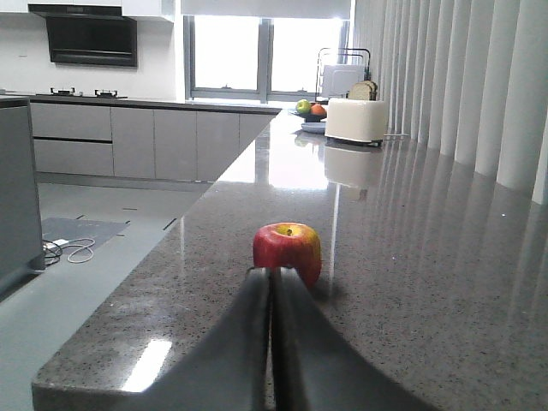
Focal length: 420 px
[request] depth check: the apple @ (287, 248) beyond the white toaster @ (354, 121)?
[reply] no
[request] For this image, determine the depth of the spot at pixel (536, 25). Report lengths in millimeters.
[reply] 906 mm
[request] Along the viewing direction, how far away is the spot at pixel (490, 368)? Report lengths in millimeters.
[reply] 325 mm
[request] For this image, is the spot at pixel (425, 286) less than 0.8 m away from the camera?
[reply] yes
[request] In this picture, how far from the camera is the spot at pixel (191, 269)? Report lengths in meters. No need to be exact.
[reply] 0.47 m
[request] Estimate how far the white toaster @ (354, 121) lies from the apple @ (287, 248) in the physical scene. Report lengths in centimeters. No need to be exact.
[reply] 127 cm
